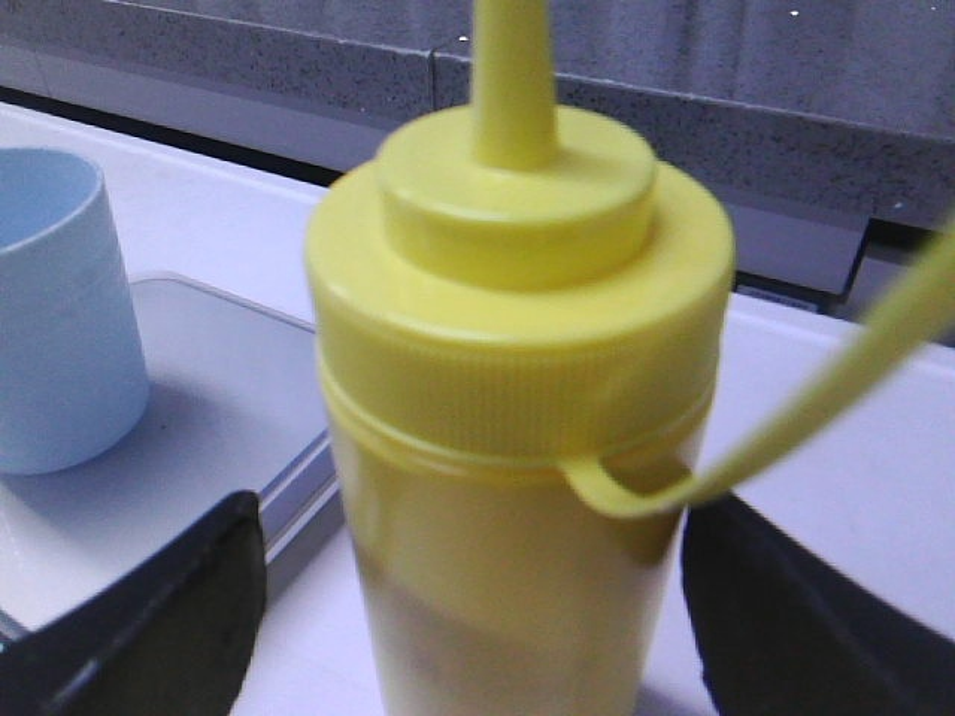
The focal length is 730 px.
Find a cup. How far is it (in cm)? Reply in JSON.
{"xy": [75, 384], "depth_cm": 21.8}
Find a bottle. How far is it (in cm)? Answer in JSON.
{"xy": [523, 275], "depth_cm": 8.9}
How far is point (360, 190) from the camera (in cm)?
11.0
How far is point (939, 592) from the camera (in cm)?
24.2
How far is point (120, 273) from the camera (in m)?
0.23
